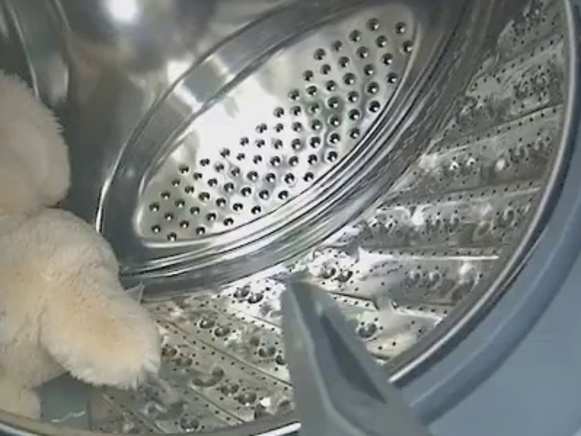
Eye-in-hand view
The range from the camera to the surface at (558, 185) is 30.5 centimeters.
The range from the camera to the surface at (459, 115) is 59.5 centimeters.
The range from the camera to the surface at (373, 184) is 64.5 centimeters.
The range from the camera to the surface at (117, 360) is 41.9 centimeters.
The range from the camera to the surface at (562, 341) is 29.3 centimeters.
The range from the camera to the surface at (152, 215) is 62.3 centimeters.
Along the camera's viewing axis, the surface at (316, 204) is 64.6 centimeters out.
